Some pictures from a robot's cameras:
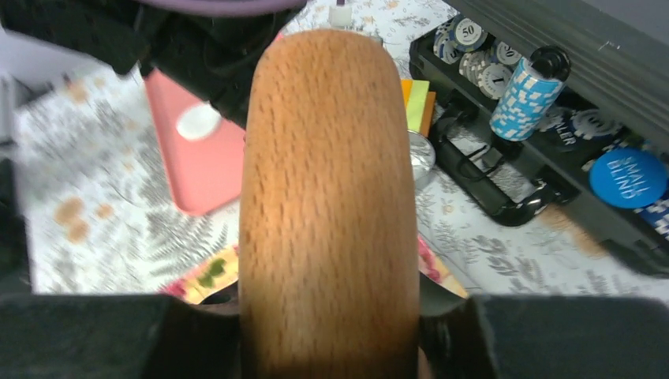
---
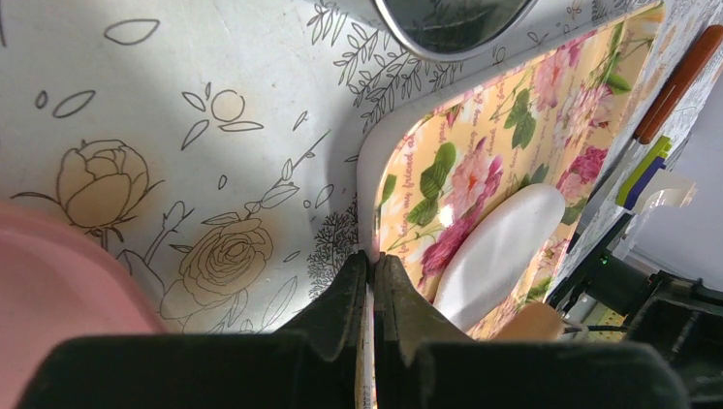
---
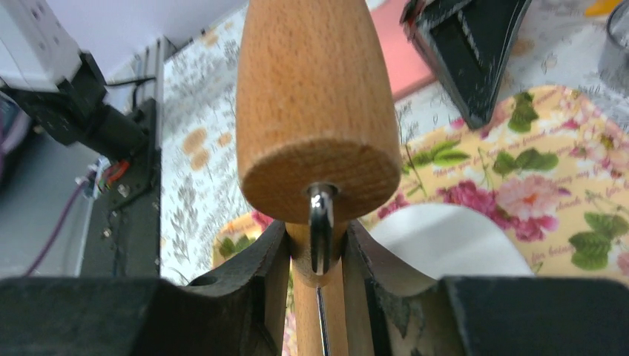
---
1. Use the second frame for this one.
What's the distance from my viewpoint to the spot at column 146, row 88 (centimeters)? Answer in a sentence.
By my estimate, the spot at column 146, row 88 is 8.1 centimetres from the camera.
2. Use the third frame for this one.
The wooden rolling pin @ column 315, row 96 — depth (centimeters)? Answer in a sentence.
The distance between the lens and the wooden rolling pin @ column 315, row 96 is 7.4 centimetres.
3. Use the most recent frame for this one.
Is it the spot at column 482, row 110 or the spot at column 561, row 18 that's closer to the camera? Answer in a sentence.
Looking at the spot at column 482, row 110 and the spot at column 561, row 18, the camera sits closer to the spot at column 482, row 110.
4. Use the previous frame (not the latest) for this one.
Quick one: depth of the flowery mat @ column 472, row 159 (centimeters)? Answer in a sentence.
The camera's distance to the flowery mat @ column 472, row 159 comes out to 17.5 centimetres.
